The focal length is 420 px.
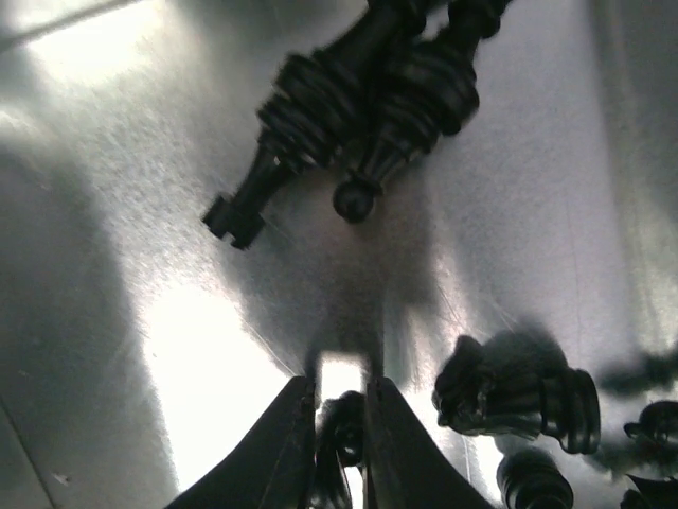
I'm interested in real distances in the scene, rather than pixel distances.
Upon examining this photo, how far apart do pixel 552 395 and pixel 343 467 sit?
0.160 feet

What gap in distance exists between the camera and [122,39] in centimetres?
8.7

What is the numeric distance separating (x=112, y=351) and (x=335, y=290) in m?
0.06

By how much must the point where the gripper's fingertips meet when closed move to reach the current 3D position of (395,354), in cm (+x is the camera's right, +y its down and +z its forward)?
(1.2, -0.8, 0.5)

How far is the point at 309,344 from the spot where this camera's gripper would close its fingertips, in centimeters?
1.4

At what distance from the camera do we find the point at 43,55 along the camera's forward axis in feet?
0.29

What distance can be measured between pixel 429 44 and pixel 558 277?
59 millimetres

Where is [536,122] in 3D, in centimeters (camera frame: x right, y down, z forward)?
(4.2, -2.8, 8.7)

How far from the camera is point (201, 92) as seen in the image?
9.0cm

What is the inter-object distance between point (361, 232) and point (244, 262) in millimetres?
28

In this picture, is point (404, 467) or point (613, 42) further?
point (613, 42)

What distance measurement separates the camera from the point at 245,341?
10.1 cm

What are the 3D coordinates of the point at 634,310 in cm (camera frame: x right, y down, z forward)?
(6.8, 1.3, 9.4)

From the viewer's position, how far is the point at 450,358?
99 mm

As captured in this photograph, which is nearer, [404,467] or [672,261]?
[404,467]

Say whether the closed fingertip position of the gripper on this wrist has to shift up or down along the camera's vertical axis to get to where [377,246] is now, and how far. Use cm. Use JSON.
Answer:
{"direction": "up", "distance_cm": 3.4}

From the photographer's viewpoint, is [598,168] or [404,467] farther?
[598,168]

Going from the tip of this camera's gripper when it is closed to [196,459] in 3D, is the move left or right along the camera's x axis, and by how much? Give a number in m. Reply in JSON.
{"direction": "left", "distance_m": 0.039}

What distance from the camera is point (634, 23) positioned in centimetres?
8.2

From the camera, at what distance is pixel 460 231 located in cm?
9.3

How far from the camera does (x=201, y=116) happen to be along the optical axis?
9.1cm

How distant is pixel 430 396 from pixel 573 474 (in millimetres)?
42

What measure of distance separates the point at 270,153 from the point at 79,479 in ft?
0.34

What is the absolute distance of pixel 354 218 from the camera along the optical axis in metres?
0.08

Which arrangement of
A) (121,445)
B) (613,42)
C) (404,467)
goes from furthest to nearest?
(121,445) → (613,42) → (404,467)

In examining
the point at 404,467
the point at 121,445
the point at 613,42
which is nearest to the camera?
the point at 404,467

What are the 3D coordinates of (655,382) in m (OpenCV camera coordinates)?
(0.075, 0.031, 0.097)
